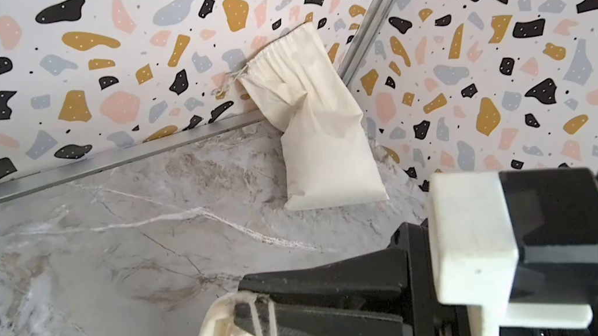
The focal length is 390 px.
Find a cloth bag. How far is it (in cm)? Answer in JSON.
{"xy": [298, 91], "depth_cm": 64.8}
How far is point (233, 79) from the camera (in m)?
0.646
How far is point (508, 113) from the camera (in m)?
0.668
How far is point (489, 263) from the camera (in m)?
0.106
